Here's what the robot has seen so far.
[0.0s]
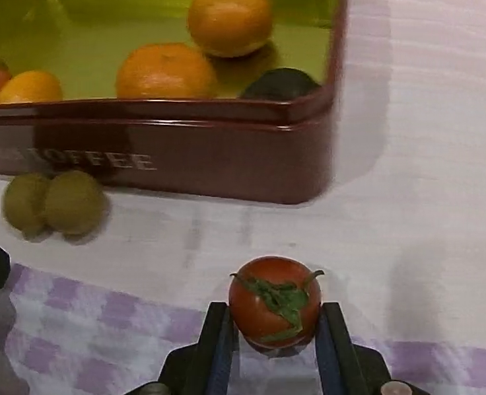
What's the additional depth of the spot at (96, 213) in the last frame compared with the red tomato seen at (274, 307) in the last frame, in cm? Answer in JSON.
{"estimate_cm": 4}

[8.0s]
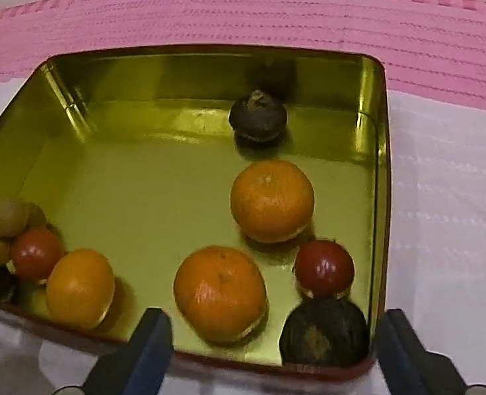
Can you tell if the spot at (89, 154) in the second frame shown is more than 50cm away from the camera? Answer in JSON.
{"estimate": false}

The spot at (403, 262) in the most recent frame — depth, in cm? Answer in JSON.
{"estimate_cm": 20}

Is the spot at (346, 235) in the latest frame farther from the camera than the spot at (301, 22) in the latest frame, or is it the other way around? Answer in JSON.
{"estimate": "spot at (301, 22) in the latest frame"}

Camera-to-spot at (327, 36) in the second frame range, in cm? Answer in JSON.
{"estimate_cm": 31}

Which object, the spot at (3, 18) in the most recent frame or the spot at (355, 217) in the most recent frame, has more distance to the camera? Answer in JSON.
{"estimate": "spot at (3, 18) in the most recent frame"}

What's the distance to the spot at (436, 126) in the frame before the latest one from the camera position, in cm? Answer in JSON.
{"estimate_cm": 16}

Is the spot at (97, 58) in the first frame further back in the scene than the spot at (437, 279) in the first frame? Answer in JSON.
{"estimate": true}

